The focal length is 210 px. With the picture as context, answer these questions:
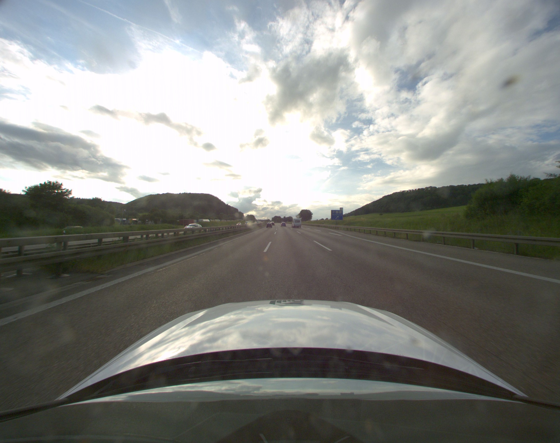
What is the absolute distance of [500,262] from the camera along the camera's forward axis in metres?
7.04

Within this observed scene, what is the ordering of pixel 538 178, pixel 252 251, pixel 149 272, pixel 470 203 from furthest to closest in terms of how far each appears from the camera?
pixel 470 203
pixel 538 178
pixel 252 251
pixel 149 272

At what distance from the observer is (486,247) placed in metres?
10.7

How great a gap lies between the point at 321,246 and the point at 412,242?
6423mm

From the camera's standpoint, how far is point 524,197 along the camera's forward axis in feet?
44.6

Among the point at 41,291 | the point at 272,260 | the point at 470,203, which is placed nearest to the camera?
the point at 41,291

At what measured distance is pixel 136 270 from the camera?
7.06 meters

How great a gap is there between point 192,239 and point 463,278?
14604 millimetres

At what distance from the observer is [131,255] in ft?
27.7

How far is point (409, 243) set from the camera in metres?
13.1

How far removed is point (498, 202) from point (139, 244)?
2351 cm

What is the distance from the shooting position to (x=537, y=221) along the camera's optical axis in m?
12.7

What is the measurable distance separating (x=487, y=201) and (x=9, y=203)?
62461 millimetres

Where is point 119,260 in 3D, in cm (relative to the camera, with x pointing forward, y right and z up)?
(769, -603, -145)

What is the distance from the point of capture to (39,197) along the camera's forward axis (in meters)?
39.7

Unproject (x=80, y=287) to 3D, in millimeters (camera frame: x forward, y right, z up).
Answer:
(5240, -5082, -1664)

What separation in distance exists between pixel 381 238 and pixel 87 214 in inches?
2356

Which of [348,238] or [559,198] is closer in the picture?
[559,198]

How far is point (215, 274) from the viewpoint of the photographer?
6355 millimetres

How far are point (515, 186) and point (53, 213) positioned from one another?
6531 cm

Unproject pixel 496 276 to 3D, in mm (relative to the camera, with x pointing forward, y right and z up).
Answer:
(5400, 5478, -1418)

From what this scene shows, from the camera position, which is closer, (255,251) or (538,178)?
(255,251)

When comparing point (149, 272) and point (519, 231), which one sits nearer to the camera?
point (149, 272)
